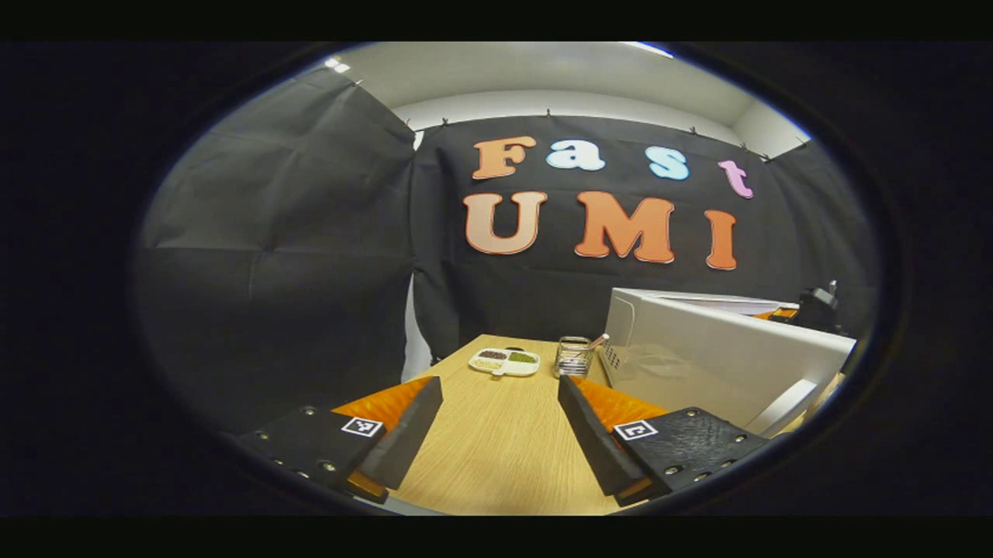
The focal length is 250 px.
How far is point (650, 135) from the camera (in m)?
0.74
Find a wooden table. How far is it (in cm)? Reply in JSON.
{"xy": [504, 449], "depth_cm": 28.3}
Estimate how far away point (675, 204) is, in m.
0.74
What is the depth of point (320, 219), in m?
0.62
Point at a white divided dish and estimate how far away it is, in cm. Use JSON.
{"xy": [504, 360], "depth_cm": 63.3}
